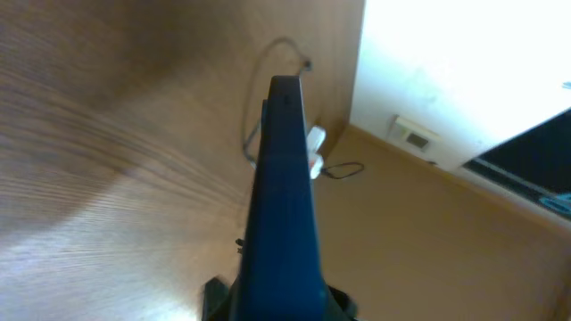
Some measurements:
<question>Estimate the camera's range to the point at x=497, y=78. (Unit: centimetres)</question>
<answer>48.9 cm or so.</answer>
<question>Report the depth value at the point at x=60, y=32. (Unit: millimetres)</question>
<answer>142 mm.</answer>
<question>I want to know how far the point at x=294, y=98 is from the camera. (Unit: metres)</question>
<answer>0.123 m from the camera.</answer>
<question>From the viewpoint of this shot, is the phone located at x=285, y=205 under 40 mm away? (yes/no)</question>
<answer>no</answer>
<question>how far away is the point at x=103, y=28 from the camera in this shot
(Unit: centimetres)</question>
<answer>That's 15.8 cm.</answer>
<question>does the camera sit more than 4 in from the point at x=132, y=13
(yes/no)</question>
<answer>yes</answer>
